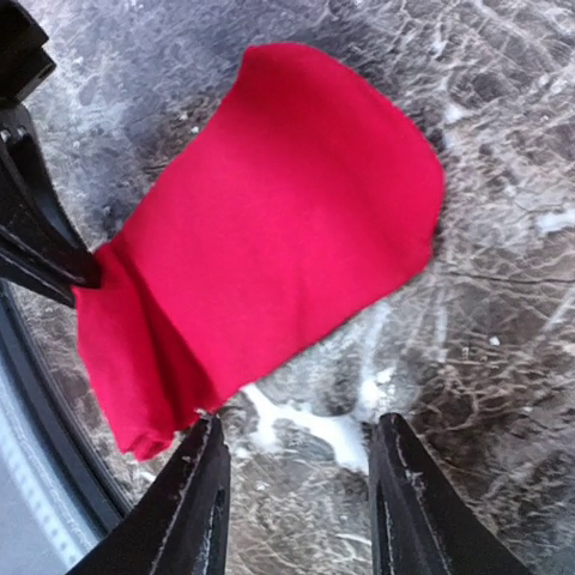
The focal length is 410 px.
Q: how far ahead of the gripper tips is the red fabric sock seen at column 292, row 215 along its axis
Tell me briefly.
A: Close to 5.3 cm.
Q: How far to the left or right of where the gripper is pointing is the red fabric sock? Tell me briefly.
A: Roughly 0.3 cm left.
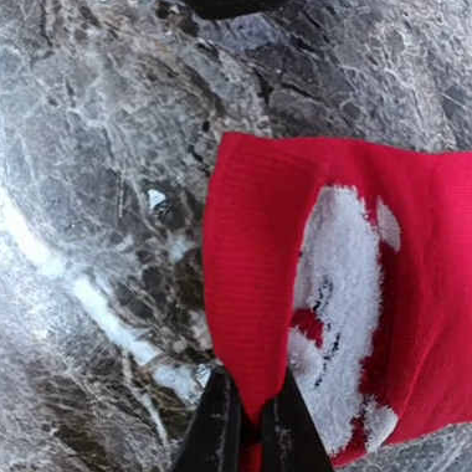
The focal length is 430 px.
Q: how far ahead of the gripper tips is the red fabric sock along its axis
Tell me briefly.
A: Close to 2.3 cm.
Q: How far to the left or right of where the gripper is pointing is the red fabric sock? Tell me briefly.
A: Roughly 4.5 cm right.
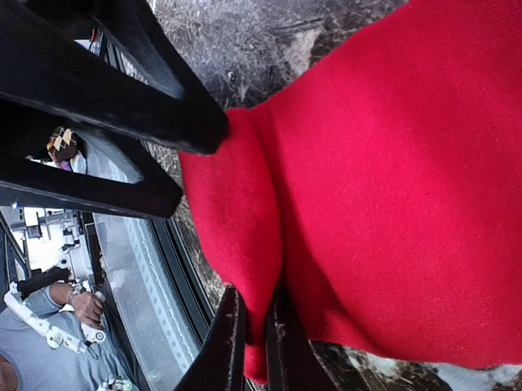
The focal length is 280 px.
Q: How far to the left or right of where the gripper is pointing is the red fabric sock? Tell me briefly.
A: Roughly 2.6 cm right.
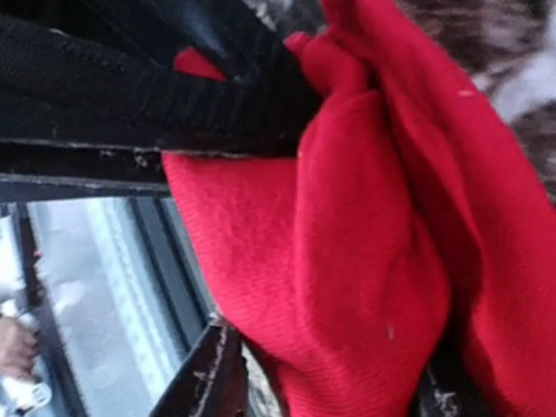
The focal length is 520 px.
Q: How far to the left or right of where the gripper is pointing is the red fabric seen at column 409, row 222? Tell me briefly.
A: Roughly 1.1 cm right.
